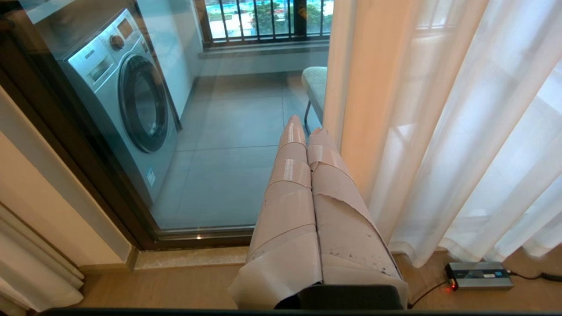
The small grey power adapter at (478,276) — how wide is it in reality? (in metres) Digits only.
0.103
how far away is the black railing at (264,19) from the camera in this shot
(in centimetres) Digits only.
65.9
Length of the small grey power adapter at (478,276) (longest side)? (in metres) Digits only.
0.240
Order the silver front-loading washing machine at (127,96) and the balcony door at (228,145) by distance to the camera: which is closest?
silver front-loading washing machine
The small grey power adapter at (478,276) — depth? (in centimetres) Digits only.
116.4
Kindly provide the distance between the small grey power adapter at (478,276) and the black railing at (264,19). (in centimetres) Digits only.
127.5
